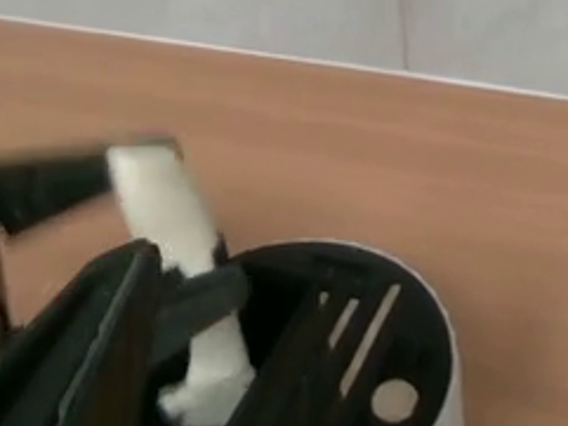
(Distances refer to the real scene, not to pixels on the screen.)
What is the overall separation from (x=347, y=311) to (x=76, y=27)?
79.0 cm

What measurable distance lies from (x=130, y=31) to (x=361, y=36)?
31.5 centimetres

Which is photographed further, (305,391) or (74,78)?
(74,78)

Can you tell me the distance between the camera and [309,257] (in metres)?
0.39

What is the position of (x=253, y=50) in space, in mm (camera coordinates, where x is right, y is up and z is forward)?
(-32, 185, 926)

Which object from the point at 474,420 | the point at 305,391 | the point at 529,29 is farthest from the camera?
the point at 529,29

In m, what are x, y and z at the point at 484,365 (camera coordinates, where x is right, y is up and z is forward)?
(0.152, -0.117, 0.567)

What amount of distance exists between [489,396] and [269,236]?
268mm

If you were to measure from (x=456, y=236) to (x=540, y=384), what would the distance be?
0.18 metres

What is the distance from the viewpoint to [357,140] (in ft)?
2.64

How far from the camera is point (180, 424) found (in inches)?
13.19

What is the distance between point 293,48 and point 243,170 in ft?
0.57

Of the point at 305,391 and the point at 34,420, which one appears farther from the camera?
the point at 305,391

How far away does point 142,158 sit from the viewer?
28.7 centimetres

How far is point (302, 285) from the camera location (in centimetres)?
37.9

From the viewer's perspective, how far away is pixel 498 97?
777 mm

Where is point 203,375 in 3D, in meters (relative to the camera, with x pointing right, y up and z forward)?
(-0.034, -0.072, 0.341)

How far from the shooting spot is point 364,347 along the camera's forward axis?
0.35 meters

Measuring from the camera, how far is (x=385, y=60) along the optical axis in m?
0.84

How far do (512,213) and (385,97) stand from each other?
210mm

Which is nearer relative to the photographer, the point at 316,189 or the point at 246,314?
the point at 246,314

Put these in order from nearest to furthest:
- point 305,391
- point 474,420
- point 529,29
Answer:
point 305,391
point 474,420
point 529,29

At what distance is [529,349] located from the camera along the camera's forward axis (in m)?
0.57
